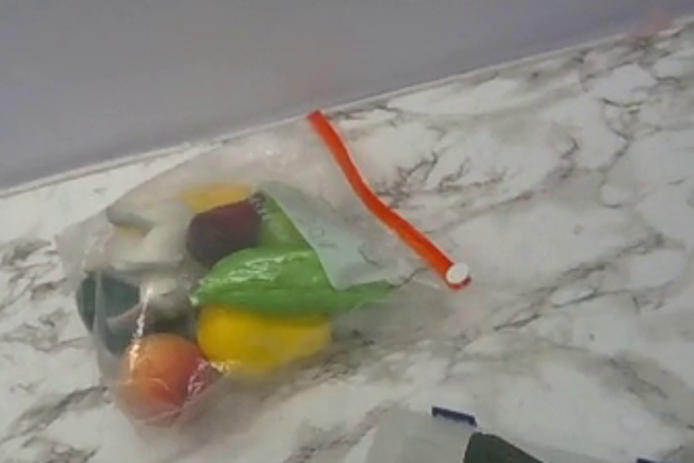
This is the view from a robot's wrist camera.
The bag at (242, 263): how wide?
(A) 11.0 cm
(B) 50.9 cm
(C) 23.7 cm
C
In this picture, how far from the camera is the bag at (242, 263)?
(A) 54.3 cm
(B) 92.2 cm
A
